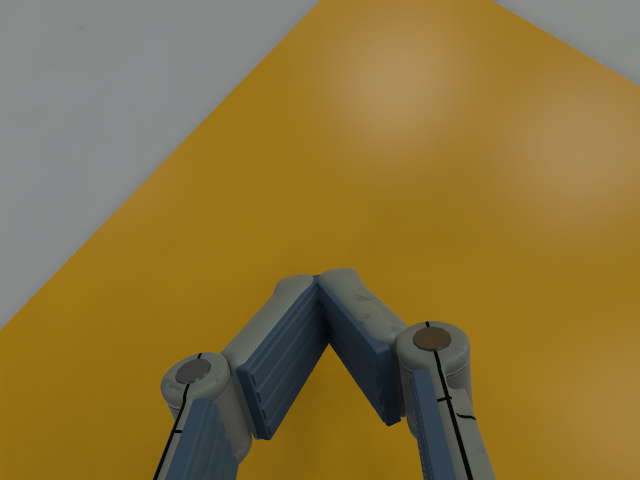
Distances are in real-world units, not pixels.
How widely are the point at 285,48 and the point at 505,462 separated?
0.192 meters

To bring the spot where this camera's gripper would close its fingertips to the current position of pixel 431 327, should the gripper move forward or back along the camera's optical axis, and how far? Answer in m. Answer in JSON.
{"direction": "back", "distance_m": 0.033}

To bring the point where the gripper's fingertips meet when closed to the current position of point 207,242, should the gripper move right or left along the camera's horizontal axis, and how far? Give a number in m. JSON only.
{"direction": "left", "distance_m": 0.049}

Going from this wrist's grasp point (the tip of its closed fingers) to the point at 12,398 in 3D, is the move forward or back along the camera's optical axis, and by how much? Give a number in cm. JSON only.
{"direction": "forward", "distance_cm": 5.2}

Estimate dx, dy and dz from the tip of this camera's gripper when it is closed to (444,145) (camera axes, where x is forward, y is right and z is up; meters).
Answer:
(0.053, 0.051, 0.062)

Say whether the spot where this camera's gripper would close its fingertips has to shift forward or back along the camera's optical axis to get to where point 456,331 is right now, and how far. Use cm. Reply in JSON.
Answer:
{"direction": "back", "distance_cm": 3.5}

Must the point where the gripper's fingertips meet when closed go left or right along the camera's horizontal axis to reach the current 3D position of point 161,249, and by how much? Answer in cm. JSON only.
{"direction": "left", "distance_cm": 6.9}

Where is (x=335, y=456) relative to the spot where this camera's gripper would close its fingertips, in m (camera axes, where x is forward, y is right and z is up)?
(0.030, 0.005, -0.055)

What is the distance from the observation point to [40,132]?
0.210 m

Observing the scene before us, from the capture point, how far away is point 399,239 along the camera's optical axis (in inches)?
6.73

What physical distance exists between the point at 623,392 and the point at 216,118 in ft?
0.633

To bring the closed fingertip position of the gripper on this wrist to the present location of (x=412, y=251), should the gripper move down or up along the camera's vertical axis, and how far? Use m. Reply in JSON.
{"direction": "up", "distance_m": 0.019}

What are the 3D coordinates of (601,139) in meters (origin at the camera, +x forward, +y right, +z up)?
(0.170, 0.112, 0.040)

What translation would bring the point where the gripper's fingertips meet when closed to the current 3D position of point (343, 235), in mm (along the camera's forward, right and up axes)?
(49, 9, 25)

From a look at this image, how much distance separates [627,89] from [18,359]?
27.6 centimetres

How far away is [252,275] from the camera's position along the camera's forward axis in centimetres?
17.5

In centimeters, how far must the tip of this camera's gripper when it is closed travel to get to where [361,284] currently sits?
1.7

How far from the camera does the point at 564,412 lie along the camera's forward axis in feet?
0.487

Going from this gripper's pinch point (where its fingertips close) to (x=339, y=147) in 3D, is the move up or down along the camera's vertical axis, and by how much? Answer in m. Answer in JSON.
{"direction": "up", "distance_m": 0.063}

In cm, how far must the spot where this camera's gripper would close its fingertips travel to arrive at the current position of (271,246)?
6.0
